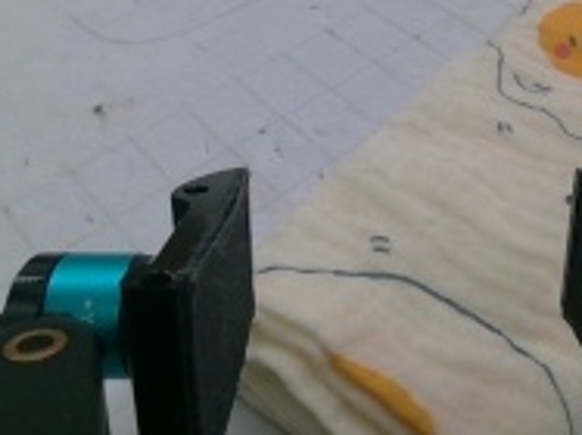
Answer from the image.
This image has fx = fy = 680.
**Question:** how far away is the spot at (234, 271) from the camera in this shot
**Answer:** Close to 8.8 centimeters.

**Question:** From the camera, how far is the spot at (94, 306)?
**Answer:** I'd estimate 8.0 centimeters.

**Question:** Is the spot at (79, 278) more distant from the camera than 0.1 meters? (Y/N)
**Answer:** N.

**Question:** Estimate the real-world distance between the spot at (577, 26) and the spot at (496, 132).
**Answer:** Somewhere around 5.1 centimeters.

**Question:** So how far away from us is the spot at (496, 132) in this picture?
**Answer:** 16.4 centimeters or so.

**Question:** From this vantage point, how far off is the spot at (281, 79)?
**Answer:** 21.5 centimeters or so.

